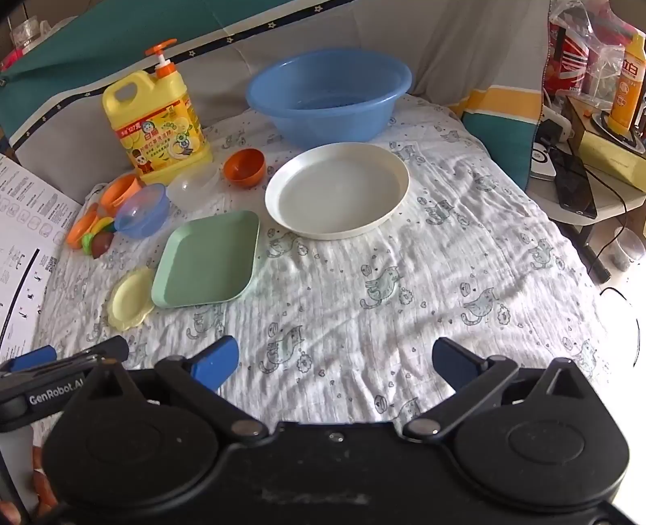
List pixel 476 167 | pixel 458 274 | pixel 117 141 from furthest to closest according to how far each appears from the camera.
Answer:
pixel 117 141 > pixel 476 167 > pixel 458 274

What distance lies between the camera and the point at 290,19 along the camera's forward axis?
43.1 cm

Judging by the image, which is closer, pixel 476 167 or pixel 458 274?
pixel 458 274

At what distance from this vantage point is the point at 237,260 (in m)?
0.355

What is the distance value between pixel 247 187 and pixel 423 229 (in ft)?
0.875

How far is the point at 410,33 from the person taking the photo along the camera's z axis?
1.466 feet

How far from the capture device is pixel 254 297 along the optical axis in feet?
1.038

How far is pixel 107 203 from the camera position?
486mm

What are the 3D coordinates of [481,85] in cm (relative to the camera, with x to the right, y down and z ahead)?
(31.0, -35.4, 46.2)

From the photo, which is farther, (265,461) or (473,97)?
(473,97)

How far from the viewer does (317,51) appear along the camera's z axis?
1.612 feet

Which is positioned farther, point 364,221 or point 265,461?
point 364,221

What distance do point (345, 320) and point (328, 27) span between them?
0.540 metres

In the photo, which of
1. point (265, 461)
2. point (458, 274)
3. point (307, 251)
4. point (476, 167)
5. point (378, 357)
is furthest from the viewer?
point (476, 167)

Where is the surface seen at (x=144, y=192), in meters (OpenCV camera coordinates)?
(-0.305, -0.119, 0.439)

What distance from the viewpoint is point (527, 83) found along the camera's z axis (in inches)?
13.65

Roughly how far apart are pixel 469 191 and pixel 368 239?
159 mm

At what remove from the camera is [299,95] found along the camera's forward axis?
0.540 metres

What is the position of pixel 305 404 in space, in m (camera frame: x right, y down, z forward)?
(-0.016, 0.121, 0.238)

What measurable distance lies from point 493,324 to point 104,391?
0.944ft

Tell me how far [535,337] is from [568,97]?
65.2 cm

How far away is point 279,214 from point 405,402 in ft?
0.898

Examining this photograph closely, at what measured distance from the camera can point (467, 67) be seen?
0.468 m
